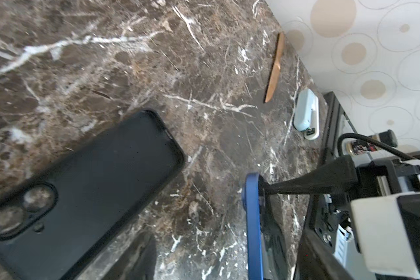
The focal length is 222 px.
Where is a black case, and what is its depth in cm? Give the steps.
Location: (77, 209)
Opposite edges: (54, 162), (119, 233)
Size in the image = sqrt((119 - 54)^2 + (233 - 162)^2) = 96 px
Physical size ≈ 7.5 cm
Distance = focal length * physical size / size in the image = 222 * 7.5 / 96 = 17.3 cm
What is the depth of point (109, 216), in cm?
18.8
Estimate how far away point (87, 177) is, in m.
0.186
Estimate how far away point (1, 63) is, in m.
0.171
